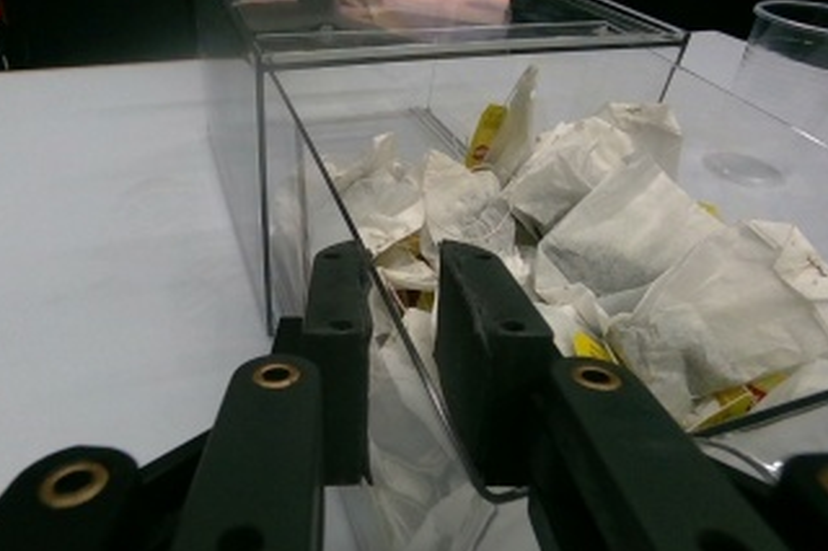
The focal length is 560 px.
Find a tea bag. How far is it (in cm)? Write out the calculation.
Position in the image: (741, 316)
Edge pixels: (706, 239), (751, 379)
Size in the image = sqrt((751 - 706)**2 + (379 - 239)**2) = 147 px
True size ~ 3.9 cm
Distance from the camera = focal length * true size / size in the image = 560 * 3.9 / 147 = 14.9 cm
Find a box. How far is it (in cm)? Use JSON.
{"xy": [306, 9], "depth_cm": 31.9}
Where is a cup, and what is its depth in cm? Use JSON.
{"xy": [816, 42], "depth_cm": 29.2}
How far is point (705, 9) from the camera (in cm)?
126.3
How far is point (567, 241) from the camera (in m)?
0.171
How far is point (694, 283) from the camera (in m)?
0.150
